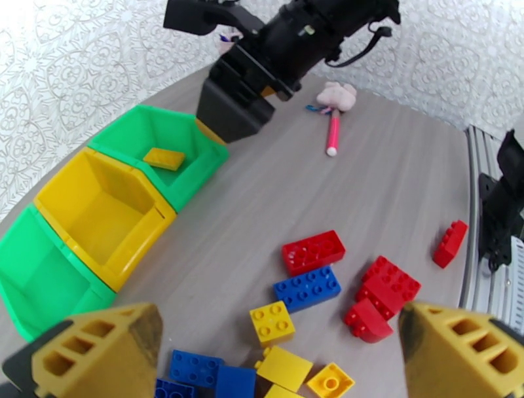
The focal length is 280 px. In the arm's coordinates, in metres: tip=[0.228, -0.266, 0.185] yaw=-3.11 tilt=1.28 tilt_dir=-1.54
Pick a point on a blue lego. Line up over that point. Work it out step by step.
Blue lego: at (235, 383)
Where the gripper would land: (272, 371)
Gap right in the image ≈ -0.031 m
Gap up in the image ≈ -0.012 m
Image right, in the arm's axes = (cos(yaw), sin(yaw)) = (cos(-3.11), sin(-3.11)) = (-1.000, -0.032)
Image up, in the arm's axes = (-sin(yaw), cos(yaw)) = (0.032, -1.000)
Move = gap right × image right + gap up × image up = -0.031 × (-1.000, -0.032) + (-0.012) × (0.032, -1.000) = (0.031, 0.013) m
Target = tip + move = (0.228, -0.266) + (0.031, 0.013) = (0.259, -0.253) m
Distance to move = √(0.031² + 0.013²) = 0.034 m
Lined up to begin with (within 0.02 m)? 0.034 ≥ 0.02, so no
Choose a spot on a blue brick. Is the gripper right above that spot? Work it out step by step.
Blue brick: at (300, 292)
Where the gripper would land: (272, 371)
Gap right in the image ≈ 0.028 m
Gap up in the image ≈ 0.081 m
Image right, in the arm's axes = (cos(yaw), sin(yaw)) = (cos(-3.11), sin(-3.11)) = (-1.000, -0.032)
Image up, in the arm's axes = (-sin(yaw), cos(yaw)) = (0.032, -1.000)
Move = gap right × image right + gap up × image up = 0.028 × (-1.000, -0.032) + 0.081 × (0.032, -1.000) = (-0.025, -0.082) m
Target = tip + move = (0.228, -0.266) + (-0.025, -0.082) = (0.203, -0.348) m
Distance to move = √((-0.025)² + (-0.082)²) = 0.086 m
Lined up (within 0.02 m)? 0.086 ≥ 0.02, so no
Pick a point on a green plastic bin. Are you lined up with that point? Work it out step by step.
Green plastic bin: at (148, 127)
Where the gripper would land: (272, 371)
Gap right in the image ≈ -0.207 m
Gap up in the image ≈ 0.338 m
Image right, in the arm's axes = (cos(yaw), sin(yaw)) = (cos(-3.11), sin(-3.11)) = (-1.000, -0.032)
Image up, in the arm's axes = (-sin(yaw), cos(yaw)) = (0.032, -1.000)
Move = gap right × image right + gap up × image up = -0.207 × (-1.000, -0.032) + 0.338 × (0.032, -1.000) = (0.218, -0.331) m
Target = tip + move = (0.228, -0.266) + (0.218, -0.331) = (0.446, -0.597) m
Distance to move = √(0.218² + (-0.331)²) = 0.396 m
Lined up (within 0.02 m)? 0.396 ≥ 0.02, so no
